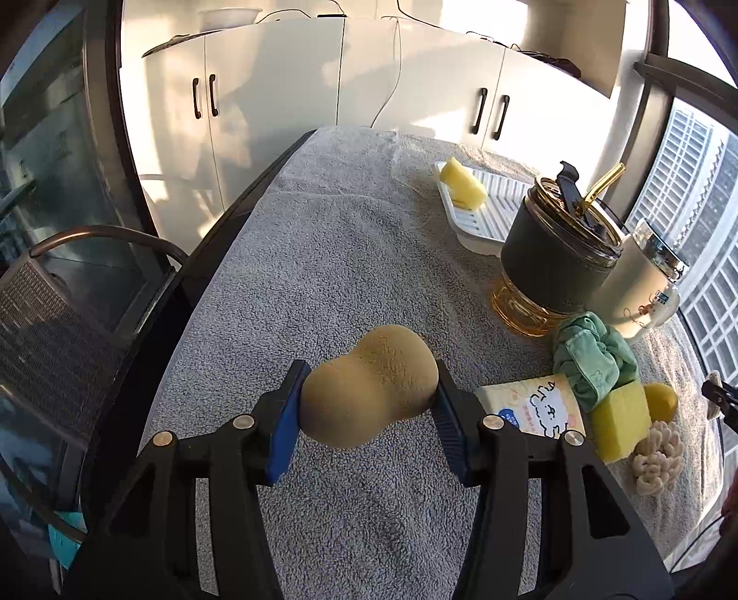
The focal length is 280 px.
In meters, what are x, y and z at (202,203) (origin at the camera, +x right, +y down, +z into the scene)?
(-0.574, -0.321, 0.842)

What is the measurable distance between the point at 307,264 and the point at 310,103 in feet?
1.91

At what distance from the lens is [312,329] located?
0.653 ft

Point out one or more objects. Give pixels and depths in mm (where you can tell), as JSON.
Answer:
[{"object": "tan gourd-shaped sponge", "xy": [369, 393], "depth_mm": 98}, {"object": "grey towel-covered table", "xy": [332, 259], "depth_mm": 254}, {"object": "chair", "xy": [56, 323]}, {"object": "white tray", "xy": [475, 208], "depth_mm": 334}]

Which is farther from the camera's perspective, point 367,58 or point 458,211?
point 367,58

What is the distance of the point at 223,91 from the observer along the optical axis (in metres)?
0.56

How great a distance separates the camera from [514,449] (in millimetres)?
63

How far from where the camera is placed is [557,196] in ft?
0.54

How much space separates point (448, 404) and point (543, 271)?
131mm

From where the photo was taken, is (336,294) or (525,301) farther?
(336,294)

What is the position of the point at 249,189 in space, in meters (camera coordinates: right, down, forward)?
(-0.156, -0.141, 0.341)

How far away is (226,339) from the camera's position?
7.33 inches

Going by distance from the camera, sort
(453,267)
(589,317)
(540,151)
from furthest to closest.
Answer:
(540,151), (453,267), (589,317)

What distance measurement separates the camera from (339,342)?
0.638 ft

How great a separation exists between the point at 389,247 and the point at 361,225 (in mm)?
44

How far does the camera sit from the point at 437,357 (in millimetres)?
191

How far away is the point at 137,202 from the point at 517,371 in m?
1.26

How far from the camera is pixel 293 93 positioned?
22.59 inches
